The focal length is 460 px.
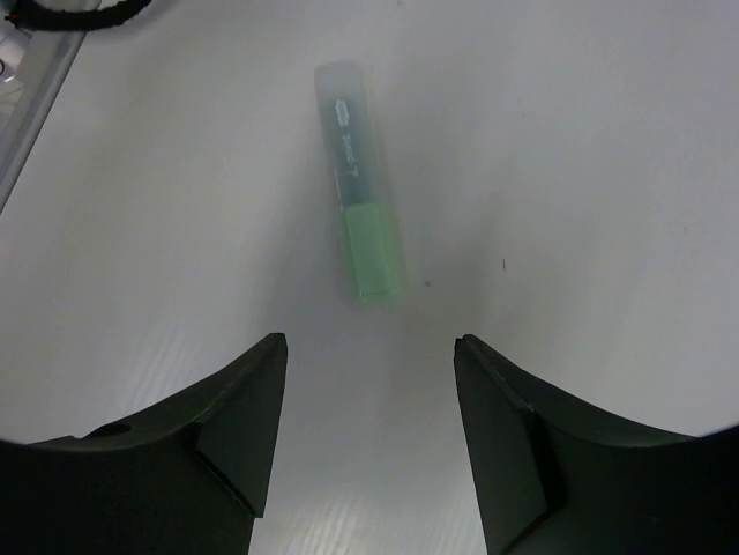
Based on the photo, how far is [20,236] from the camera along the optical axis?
0.221 metres

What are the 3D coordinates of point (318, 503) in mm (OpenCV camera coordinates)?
(-28, 104, 214)

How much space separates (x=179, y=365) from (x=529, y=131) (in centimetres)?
21.1

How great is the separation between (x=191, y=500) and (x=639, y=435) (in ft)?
0.237

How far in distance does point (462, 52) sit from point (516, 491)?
21.9 centimetres

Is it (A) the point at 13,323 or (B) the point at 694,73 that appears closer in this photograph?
(A) the point at 13,323

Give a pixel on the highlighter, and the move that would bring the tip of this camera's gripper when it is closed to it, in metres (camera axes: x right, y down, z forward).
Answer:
(360, 237), offset (-0.005, -0.043, 0.067)

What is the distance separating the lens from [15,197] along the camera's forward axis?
22.2cm

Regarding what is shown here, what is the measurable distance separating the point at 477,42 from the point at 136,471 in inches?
9.78

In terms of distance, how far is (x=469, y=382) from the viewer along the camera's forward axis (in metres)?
0.128

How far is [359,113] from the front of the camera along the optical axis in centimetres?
23.1

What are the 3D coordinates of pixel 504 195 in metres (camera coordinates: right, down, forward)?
(0.064, -0.044, 0.230)

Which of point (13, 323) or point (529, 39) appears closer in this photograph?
point (13, 323)

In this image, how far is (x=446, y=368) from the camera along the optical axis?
0.222 m

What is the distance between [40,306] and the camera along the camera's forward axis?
0.716 ft

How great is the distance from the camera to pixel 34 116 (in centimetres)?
22.6

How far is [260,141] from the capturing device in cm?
22.9
